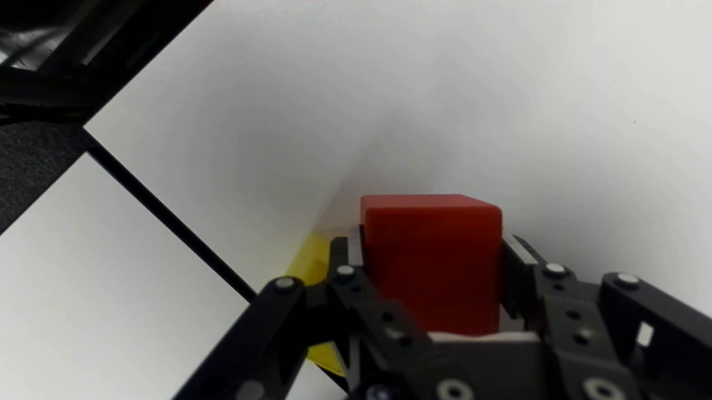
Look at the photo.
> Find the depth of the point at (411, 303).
15.0 centimetres
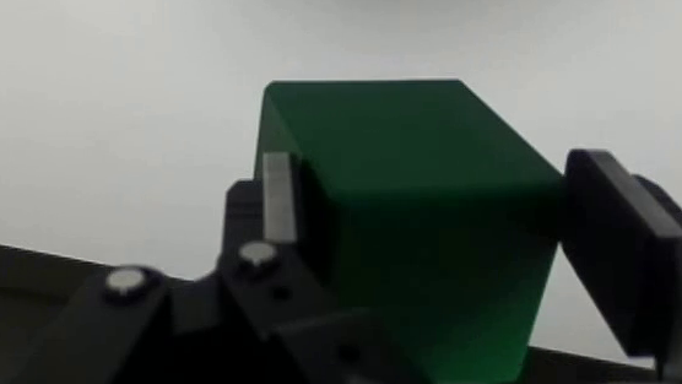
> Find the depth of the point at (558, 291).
73.9 centimetres
